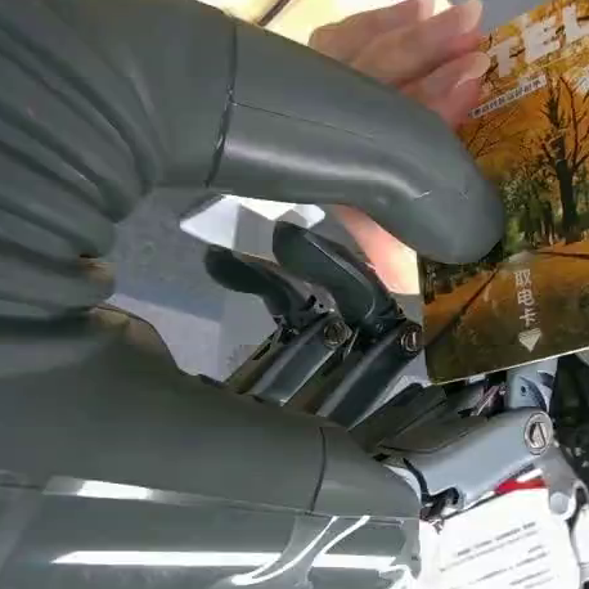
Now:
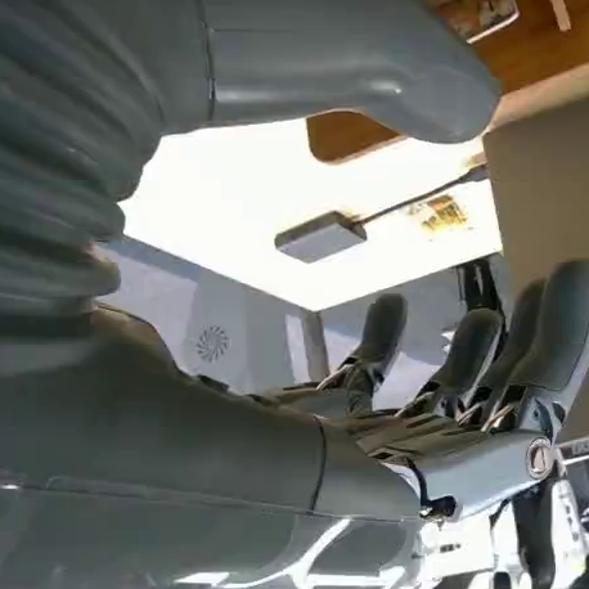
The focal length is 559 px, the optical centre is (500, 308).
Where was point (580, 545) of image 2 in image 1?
out of view
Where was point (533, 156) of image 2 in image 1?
out of view
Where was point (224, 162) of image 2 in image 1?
out of view
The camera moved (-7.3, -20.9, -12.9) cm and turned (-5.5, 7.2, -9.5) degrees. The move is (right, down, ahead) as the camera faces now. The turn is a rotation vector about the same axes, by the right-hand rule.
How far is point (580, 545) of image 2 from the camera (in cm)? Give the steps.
Match in image 1: out of view, so can't triangulate
Estimated depth ~ 202.7 cm
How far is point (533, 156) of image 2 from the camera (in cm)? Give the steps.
Match in image 1: out of view, so can't triangulate
Estimated depth ~ 40.4 cm
